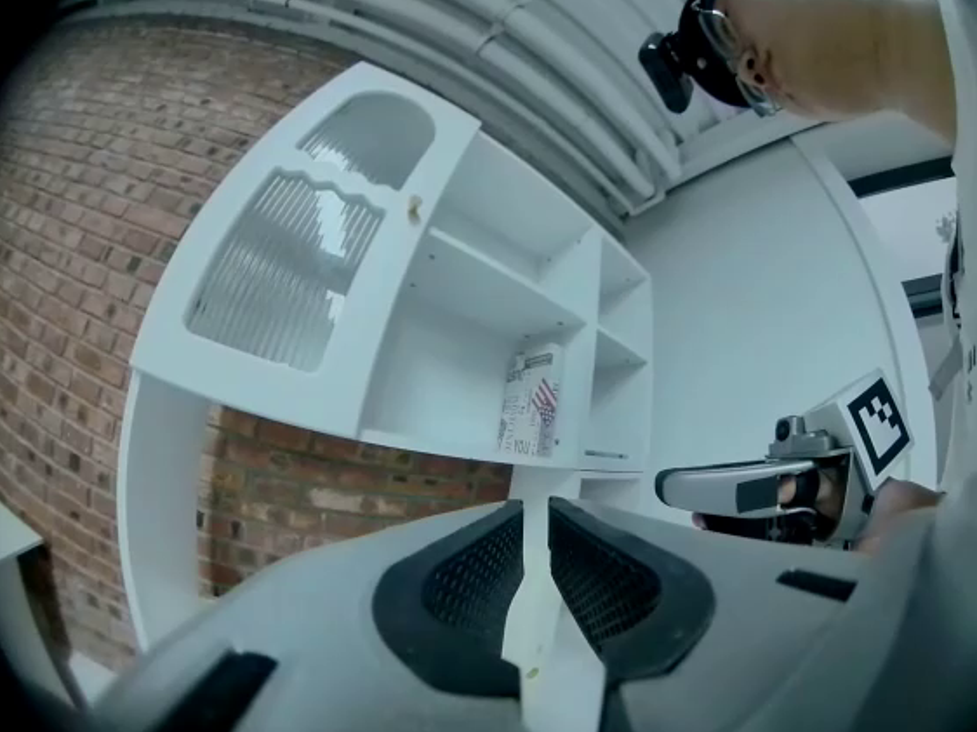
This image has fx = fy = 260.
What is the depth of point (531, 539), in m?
0.538
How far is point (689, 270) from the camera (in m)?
1.029
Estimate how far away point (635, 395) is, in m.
0.735
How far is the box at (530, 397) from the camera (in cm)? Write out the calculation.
Real size ≈ 26.0 cm
Opposite edges: (526, 457), (535, 346)
Apparent size = sqrt((535 - 526)^2 + (457 - 346)^2) = 111 px
Depth = focal length * real size / apparent size = 260 * 26.0 / 111 = 60.9 cm
